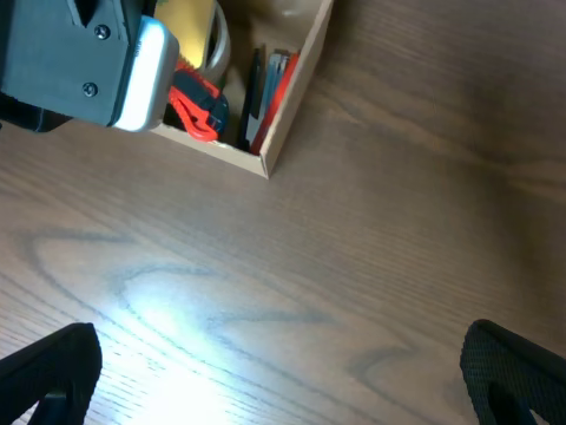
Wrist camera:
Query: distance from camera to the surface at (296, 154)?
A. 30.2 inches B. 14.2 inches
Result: B
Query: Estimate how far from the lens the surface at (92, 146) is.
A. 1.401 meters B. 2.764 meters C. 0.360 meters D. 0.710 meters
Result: C
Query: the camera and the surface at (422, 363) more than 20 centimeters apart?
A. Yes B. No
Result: A
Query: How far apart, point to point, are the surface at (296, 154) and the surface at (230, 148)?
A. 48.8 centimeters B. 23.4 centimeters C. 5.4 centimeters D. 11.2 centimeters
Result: D
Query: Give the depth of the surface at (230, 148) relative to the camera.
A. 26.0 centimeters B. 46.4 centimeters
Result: A
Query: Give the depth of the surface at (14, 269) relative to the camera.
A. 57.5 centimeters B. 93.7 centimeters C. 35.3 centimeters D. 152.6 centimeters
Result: C
